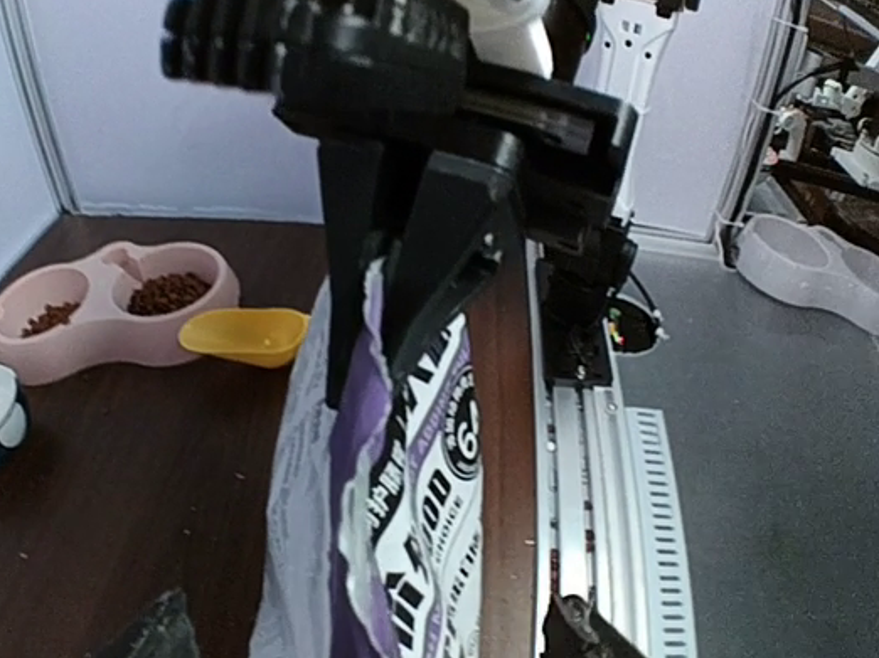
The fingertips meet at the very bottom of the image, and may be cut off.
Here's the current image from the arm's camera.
Question: Does the yellow scoop appear on the left or right relative to the tool tip?
Answer: Left

Question: Going 1 m along the direction the fingers point: short of the yellow scoop still? Reply YES or NO.
Answer: NO

